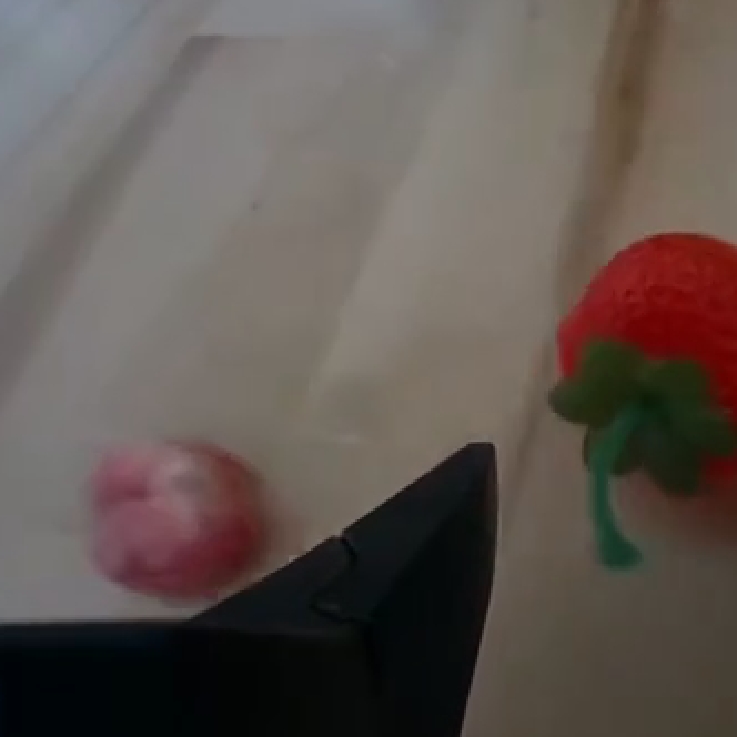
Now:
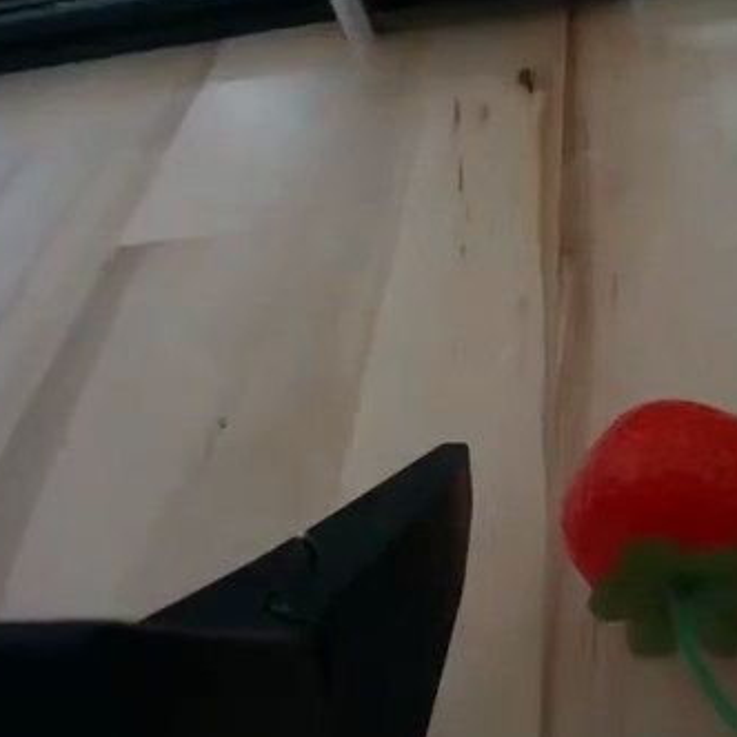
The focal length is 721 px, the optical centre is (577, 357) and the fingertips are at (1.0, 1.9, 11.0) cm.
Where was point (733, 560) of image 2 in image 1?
[701, 386]
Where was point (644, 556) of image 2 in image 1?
[617, 360]
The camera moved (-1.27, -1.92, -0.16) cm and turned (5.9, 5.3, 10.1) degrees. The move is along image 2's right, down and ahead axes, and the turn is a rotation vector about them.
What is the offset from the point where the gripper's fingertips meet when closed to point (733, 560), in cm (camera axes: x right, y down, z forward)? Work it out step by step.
In image 1: (701, 386)
Lens distortion: small
With the camera's turn undone = (701, 386) rotated by (-5.9, -5.3, -10.1) degrees = (644, 443)
Shift in y = 443 - 560 = -117 px
Pixels from centre = 443 - 357 = 86 px
Depth = (focal length * move down - pixels from centre * move ahead) / shift = (721 * (-1.92) - 86 * (-0.16)) / (-117) = (-1384.32 - (-13.76)) / (-117) = -1370.56 / (-117) = 11.7 cm
Right of the camera = (x - centre x) * depth / focal length = (733 - 577) * 11.7 / 721 = 2.5 cm
Down from the camera = (y - centre y) * depth / focal length = (560 - 357) * 11.7 / 721 = 3.3 cm
Offset = (right, down, depth) - fingertips = (2.5, 3.3, 11.7) - (1.0, 1.9, 11.0) = (1.5, 1.4, 0.7) cm
Between the fingers? maybe
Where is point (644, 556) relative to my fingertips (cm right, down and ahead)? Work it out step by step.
In image 1: (617, 360)
Lens distortion: small
With the camera's turn undone = (617, 360) rotated by (-5.9, -5.3, -10.1) degrees = (557, 433)
Shift in y = 433 - 556 = -123 px
Pixels from centre = 433 - 357 = 76 px
Depth = (focal length * move down - pixels from centre * move ahead) / shift = (721 * (-1.92) - 76 * (-0.16)) / (-123) = (-1384.32 - (-12.16)) / (-123) = -1372.16 / (-123) = 11.2 cm
Right of the camera = (x - centre x) * depth / focal length = (644 - 577) * 11.2 / 721 = 1.0 cm
Down from the camera = (y - centre y) * depth / focal length = (556 - 357) * 11.2 / 721 = 3.1 cm
Offset = (right, down, depth) - fingertips = (1.0, 3.1, 11.2) - (1.0, 1.9, 11.0) = (0.0, 1.2, 0.2) cm
Between the fingers? maybe
